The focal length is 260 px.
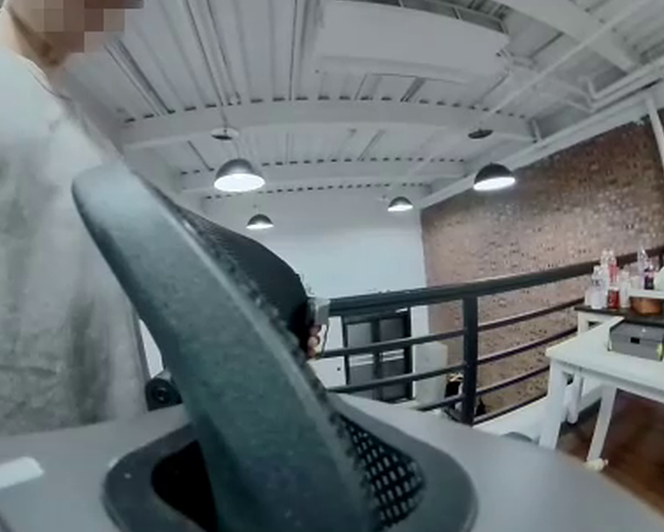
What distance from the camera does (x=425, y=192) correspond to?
20.696ft

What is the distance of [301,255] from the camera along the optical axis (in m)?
6.070

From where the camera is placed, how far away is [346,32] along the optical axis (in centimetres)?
149.0

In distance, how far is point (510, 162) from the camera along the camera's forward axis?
392.4 cm

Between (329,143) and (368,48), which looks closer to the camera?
(368,48)

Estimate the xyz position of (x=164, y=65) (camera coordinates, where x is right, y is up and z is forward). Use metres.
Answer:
(-1.420, 1.789, 1.725)

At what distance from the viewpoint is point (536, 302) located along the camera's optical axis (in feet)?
12.507

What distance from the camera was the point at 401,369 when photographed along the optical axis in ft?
24.510

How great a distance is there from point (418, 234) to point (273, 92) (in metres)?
5.043

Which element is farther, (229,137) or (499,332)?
(499,332)

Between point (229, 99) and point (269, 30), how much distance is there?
1011mm

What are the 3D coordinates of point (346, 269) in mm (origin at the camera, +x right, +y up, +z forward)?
(357, -82, 6294)

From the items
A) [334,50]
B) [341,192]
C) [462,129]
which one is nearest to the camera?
[334,50]

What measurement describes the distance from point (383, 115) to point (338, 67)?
120.0 cm

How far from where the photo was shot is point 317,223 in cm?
607.6

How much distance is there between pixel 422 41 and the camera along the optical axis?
1609 mm

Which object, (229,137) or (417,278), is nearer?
(229,137)

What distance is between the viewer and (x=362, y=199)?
20.421 ft

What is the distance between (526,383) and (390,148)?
4.721 meters

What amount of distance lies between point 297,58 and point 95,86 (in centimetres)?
193.2

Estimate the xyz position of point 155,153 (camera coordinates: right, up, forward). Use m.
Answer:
(-2.570, 1.693, 3.241)

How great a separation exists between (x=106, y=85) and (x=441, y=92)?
355.6 cm

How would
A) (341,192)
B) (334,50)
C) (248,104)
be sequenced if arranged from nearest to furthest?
(334,50)
(248,104)
(341,192)
